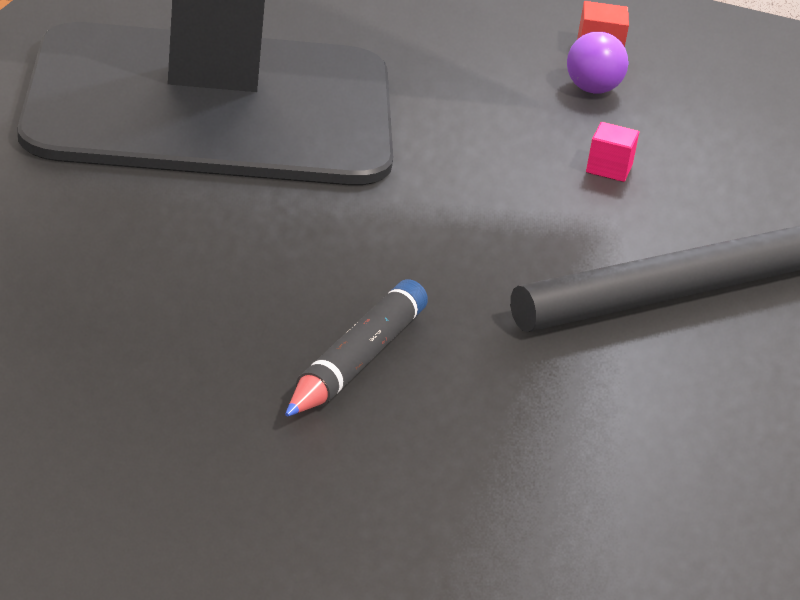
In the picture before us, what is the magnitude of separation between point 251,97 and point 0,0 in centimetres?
187.6

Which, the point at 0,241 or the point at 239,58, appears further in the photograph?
the point at 239,58

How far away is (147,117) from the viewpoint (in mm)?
1156

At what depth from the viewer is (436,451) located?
93.1 cm

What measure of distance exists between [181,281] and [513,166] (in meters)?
0.247

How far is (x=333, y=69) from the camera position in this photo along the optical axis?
1238 millimetres

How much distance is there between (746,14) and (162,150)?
0.498 metres

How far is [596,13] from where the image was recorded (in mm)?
1308

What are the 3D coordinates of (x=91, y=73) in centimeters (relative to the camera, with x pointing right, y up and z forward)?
(-18.9, 13.9, 119.5)

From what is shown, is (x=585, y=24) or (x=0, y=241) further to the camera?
(x=585, y=24)

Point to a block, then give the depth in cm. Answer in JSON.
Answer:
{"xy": [612, 151], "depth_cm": 116.9}

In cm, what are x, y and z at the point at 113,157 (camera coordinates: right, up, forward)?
(-16.4, 8.2, 111.8)

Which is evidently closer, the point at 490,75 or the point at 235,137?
the point at 235,137

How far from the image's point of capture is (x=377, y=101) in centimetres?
120.8

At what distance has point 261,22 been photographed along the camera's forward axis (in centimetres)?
117.4

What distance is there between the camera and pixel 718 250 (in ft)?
3.514

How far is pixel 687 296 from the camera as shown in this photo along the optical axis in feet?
3.529

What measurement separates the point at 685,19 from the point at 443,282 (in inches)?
16.71

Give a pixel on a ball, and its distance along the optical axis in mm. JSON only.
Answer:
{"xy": [597, 62], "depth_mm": 1248}
